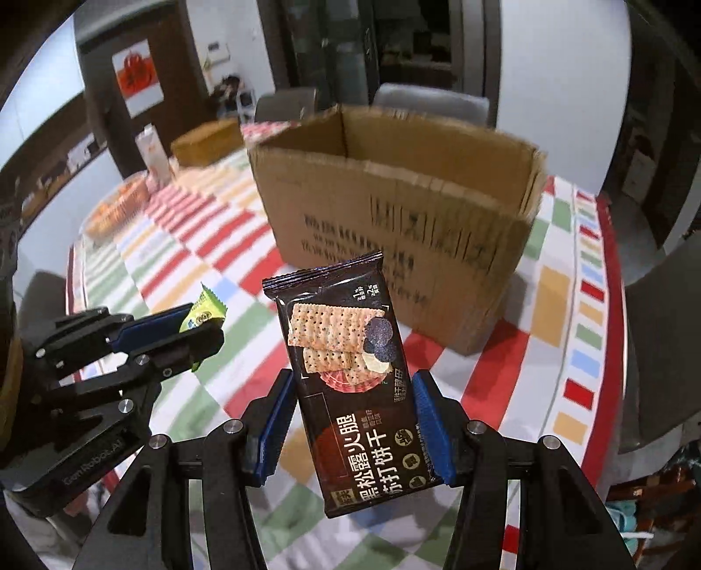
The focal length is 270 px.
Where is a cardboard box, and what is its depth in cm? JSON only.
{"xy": [444, 194], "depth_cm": 12.9}
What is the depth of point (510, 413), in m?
0.195
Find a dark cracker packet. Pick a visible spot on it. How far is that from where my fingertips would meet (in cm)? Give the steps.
Where the fingertips would meet: at (356, 376), depth ≈ 12.9 cm
Dark cracker packet: at (359, 414), depth ≈ 10.6 cm
Forward = object depth − fingertip depth = 10.6 − 12.9 = -2.3 cm
Right of the fingertips ≈ 0.1 cm
Down from the fingertips ≈ 1.0 cm
Distance = √(forward² + right² + down²) = √((-2.3)² + 0.1² + 1.0²) = 2.5 cm
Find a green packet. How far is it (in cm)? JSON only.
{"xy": [208, 307], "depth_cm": 14.1}
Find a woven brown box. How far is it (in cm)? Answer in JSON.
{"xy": [208, 143], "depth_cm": 58.6}
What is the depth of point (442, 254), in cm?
15.9
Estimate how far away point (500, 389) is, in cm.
21.0
